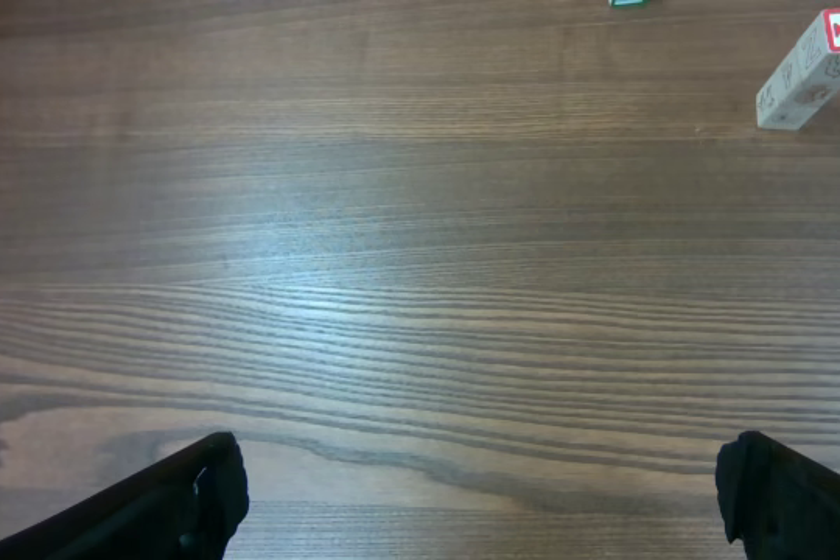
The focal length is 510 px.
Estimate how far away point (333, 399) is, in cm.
36.2
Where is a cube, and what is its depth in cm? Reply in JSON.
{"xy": [839, 45], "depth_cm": 29.1}
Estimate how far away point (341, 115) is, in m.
0.409
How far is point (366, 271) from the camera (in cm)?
37.9
